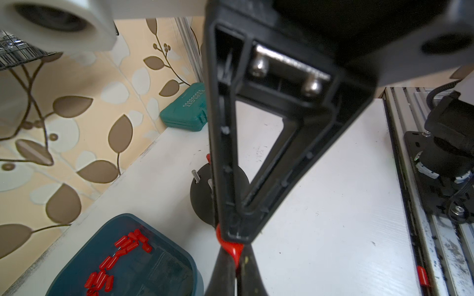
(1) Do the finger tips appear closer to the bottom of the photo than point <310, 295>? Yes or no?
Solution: No.
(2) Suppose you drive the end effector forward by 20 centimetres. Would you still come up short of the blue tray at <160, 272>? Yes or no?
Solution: no
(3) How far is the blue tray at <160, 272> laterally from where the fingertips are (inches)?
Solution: The lateral offset of the blue tray at <160, 272> from the gripper fingertips is 5.6 inches left.
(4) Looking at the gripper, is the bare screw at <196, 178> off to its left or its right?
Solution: For alignment with the bare screw at <196, 178>, the direction of travel is left.
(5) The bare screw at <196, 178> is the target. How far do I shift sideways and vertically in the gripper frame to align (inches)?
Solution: The sideways and vertical offset from the gripper's axis to the bare screw at <196, 178> is 2.8 inches left and 3.5 inches down.
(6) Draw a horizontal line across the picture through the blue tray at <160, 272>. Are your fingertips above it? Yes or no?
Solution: Yes.
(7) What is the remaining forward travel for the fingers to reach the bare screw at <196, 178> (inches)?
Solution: The approach depth from the fingertips to the bare screw at <196, 178> is about 6.9 inches.
